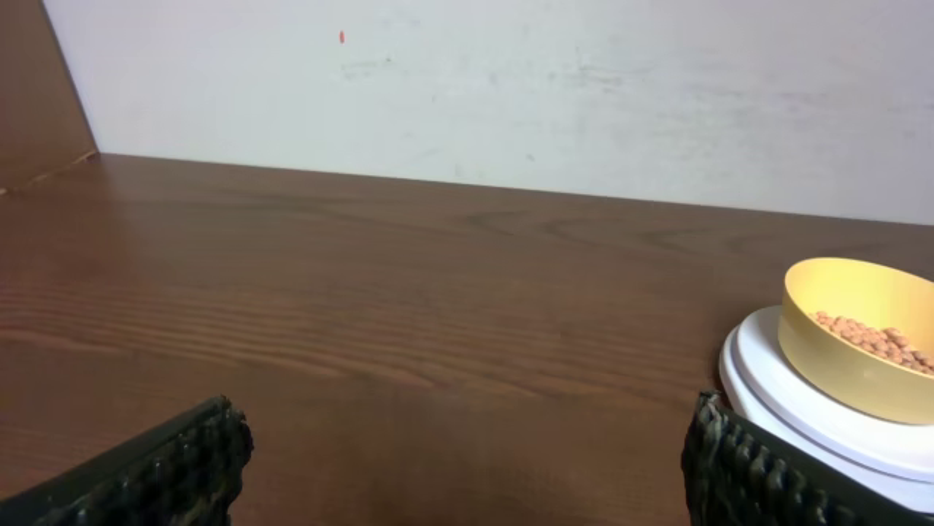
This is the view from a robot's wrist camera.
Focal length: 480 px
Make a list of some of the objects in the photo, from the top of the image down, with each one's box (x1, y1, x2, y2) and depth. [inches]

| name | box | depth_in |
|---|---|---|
| yellow bowl | [778, 259, 934, 424] | 12.6 |
| white plate | [734, 307, 934, 482] | 10.2 |

